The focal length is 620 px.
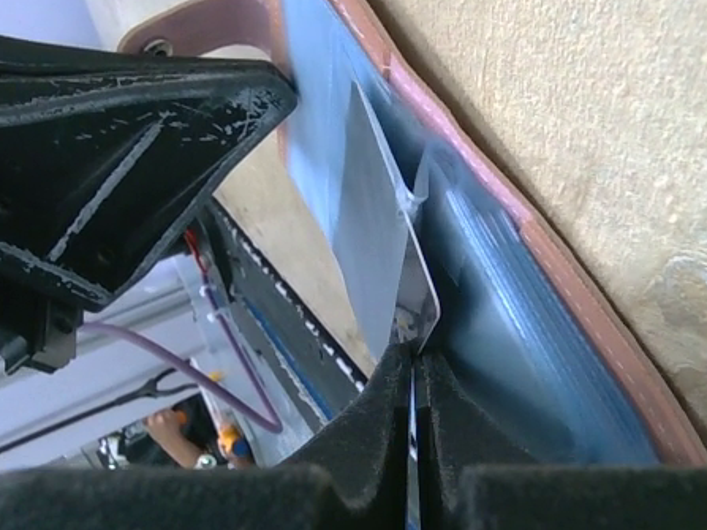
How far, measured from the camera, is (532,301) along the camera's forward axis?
110mm

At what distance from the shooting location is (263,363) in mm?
463

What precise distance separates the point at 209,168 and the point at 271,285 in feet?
0.54

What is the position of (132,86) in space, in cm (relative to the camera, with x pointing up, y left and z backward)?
(4.5, 5.5, -16.3)

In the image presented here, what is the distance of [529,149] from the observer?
0.10 meters

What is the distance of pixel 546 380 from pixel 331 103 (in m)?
0.09

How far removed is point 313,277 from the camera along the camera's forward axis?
0.27 metres

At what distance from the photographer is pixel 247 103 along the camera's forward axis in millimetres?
176

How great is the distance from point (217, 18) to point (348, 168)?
0.06 meters

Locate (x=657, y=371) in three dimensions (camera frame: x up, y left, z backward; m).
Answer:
(-0.017, -0.049, -0.094)

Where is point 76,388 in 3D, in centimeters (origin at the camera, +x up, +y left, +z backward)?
(-19.7, 43.9, -102.7)

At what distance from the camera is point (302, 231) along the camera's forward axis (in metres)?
0.26

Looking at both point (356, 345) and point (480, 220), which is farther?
point (356, 345)

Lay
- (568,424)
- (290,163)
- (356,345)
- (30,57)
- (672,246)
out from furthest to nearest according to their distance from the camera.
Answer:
(356,345), (290,163), (30,57), (568,424), (672,246)

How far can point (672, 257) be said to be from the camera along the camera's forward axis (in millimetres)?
84

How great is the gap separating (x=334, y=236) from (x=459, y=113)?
0.270ft

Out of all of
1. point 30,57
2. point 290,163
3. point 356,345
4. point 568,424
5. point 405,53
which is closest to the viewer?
point 568,424

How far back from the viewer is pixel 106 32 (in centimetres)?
57.9

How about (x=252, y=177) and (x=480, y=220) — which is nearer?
(x=480, y=220)

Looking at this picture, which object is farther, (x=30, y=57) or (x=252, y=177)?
(x=252, y=177)

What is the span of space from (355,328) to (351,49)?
0.13m

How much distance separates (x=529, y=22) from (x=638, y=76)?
0.02 meters

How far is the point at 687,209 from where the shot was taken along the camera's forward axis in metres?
0.08
